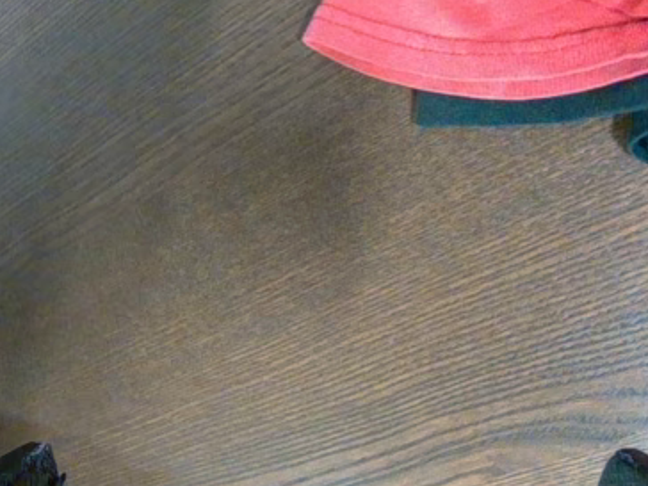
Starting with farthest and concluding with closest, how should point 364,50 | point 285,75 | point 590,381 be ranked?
point 285,75 → point 364,50 → point 590,381

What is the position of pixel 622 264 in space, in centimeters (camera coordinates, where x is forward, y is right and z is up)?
(20.1, 10.5, -0.8)

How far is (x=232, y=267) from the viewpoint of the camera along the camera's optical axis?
0.261 metres

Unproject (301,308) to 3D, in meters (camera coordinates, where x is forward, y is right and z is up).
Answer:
(0.249, -0.009, -0.028)

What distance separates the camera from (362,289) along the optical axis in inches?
9.38

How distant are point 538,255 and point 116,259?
19.7 centimetres

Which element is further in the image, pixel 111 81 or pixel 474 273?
pixel 111 81

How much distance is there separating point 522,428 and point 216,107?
0.187 meters

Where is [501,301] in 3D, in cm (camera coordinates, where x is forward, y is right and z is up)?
(21.7, 6.7, -2.2)

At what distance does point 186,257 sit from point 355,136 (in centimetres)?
9.8

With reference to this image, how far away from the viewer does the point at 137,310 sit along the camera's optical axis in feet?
0.925

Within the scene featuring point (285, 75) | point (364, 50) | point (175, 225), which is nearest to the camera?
point (364, 50)

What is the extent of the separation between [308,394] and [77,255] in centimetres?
14.3

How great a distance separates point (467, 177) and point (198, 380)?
0.498 feet

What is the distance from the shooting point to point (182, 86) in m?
0.272

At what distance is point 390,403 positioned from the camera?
233 millimetres

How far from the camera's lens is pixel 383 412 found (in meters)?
0.234

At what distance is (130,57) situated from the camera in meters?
0.283

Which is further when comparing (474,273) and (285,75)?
(285,75)

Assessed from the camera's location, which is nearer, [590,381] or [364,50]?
[590,381]

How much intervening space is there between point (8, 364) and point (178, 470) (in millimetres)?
121

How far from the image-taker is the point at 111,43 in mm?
288

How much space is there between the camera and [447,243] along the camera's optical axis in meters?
0.225
